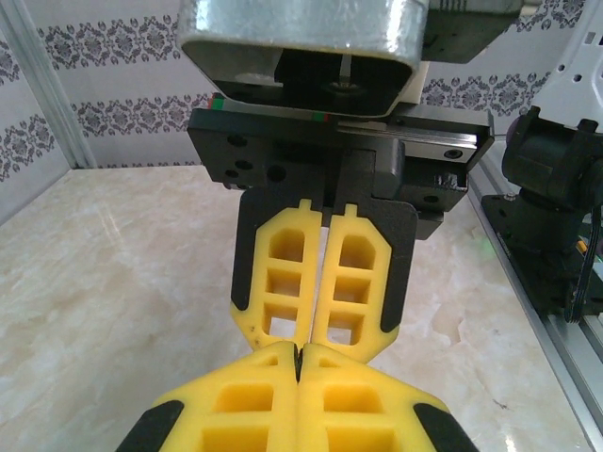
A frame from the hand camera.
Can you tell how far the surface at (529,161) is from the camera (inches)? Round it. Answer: Close to 13 in.
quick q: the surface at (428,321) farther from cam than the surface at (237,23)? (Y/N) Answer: Y
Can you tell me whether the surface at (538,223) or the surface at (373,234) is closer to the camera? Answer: I'd say the surface at (373,234).
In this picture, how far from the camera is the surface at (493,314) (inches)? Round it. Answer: Approximately 14 in.
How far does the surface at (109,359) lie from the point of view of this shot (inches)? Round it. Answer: That's 14 in.
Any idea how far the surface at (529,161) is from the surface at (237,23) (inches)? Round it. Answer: About 14 in apart.
